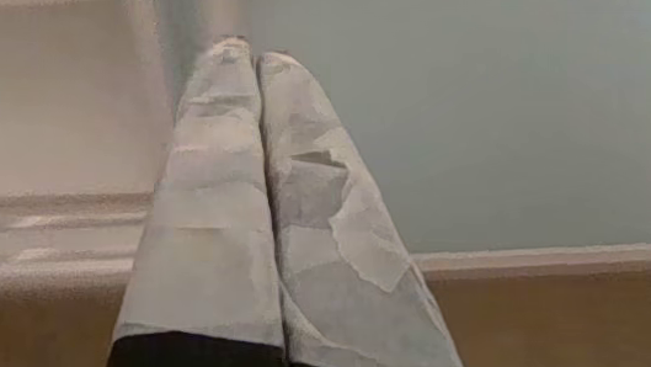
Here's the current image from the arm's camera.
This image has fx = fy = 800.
[request] Which lies at the greater depth: point (423, 212) or point (44, 129)?
A: point (423, 212) B: point (44, 129)
[reply] B
[request] is point (533, 296) closer than 500 mm to the camera
A: Yes B: No
[reply] B
[request] Would you say point (563, 208) lies more than 480 mm from where the camera is?
A: No B: Yes
[reply] B
[request] closer to camera: point (128, 48) or point (431, 202)?
A: point (431, 202) B: point (128, 48)
[reply] A
[request] Could you estimate how far point (78, 154) is from the camera?
A: 1738 mm B: 3079 mm C: 981 mm
[reply] C
[request] From point (563, 208), how far is point (128, 48)?
A: 272 mm B: 565 mm
[reply] B
[request] Length of the straight line joining point (431, 202) and point (44, 129)?
A: 335 mm B: 759 mm C: 222 mm D: 504 mm
[reply] D
